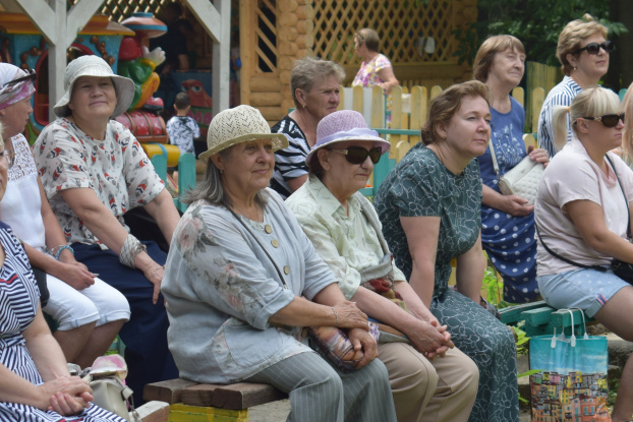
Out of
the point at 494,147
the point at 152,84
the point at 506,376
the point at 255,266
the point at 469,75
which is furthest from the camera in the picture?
the point at 469,75

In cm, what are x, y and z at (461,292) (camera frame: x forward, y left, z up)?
(533, -62, -35)

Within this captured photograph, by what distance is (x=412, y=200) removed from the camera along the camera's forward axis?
481 centimetres

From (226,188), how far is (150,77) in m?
5.91

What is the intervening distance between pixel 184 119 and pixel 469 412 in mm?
8019

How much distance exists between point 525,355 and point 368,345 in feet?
8.63

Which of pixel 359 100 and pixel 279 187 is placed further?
pixel 359 100

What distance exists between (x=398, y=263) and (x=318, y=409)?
1135 millimetres

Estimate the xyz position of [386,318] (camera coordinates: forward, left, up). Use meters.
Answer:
(4.46, -0.25, -0.38)

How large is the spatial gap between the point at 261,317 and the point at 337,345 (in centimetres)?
29

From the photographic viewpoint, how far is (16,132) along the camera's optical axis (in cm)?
481

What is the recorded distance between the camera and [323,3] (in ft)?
53.5

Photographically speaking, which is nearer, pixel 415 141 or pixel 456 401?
pixel 456 401

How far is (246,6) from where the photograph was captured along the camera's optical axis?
15.9 metres

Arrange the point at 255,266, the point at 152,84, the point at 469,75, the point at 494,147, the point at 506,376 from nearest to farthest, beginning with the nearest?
the point at 255,266 → the point at 506,376 → the point at 494,147 → the point at 152,84 → the point at 469,75

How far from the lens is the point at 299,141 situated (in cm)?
551

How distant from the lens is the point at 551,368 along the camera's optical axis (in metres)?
5.16

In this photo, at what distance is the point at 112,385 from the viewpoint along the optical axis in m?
3.67

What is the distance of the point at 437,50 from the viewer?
693 inches

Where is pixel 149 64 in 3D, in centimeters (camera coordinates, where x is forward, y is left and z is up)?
(1008, 132, 115)

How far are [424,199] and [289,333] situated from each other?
3.12 feet

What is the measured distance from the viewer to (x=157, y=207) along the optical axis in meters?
5.29

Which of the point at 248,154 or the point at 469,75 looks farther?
the point at 469,75
